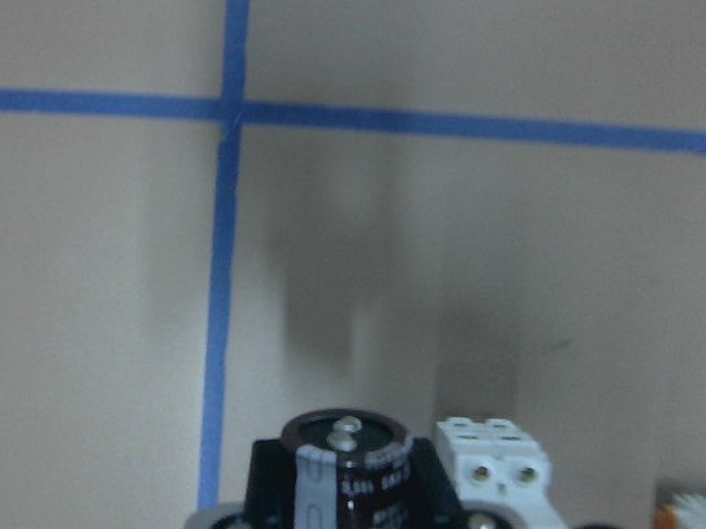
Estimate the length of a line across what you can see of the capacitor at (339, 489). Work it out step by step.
Real span ≈ 2.7 cm
Opposite edges: (286, 489), (406, 489)
Span in the image = 406 − 286 = 120 px
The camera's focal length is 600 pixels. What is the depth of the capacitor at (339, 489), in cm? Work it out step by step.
Depth = focal length × real span / span in the image = 600 × 2.7 / 120 = 13.5 cm
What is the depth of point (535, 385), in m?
0.253
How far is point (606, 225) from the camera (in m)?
0.246
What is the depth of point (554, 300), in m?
0.250
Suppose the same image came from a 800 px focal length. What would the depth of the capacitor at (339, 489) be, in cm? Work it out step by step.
Depth = focal length × real span / span in the image = 800 × 2.7 / 120 = 18.0 cm
